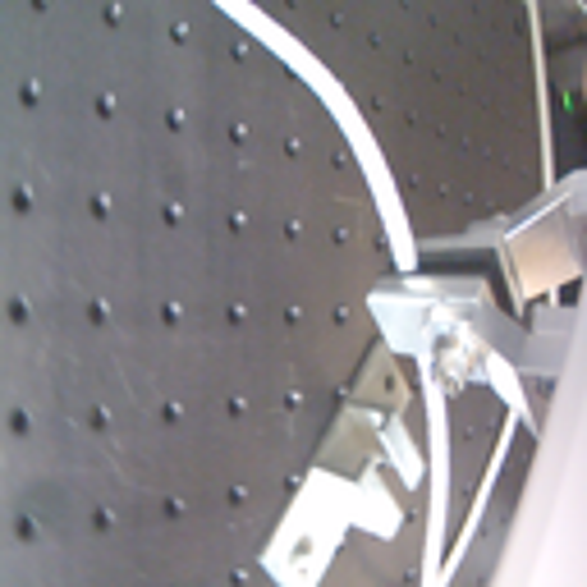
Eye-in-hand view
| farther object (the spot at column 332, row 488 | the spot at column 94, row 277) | spot at column 332, row 488 |
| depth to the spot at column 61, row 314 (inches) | 5.4 |
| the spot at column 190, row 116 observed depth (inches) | 6.5 |
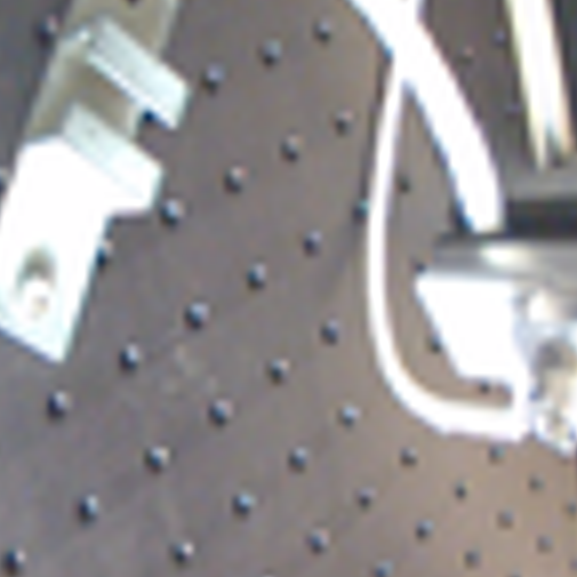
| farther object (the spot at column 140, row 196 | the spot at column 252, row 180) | spot at column 252, row 180 |
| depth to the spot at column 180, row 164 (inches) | 10.1 |
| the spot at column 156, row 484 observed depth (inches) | 10.0 |
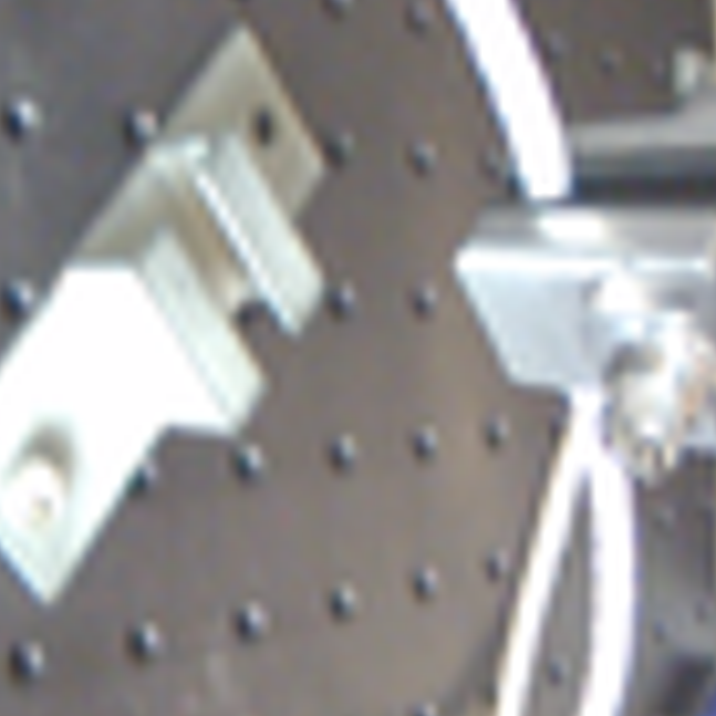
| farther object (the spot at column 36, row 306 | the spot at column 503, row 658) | spot at column 503, row 658 |
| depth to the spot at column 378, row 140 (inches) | 9.7 |
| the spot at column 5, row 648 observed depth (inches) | 7.5 |
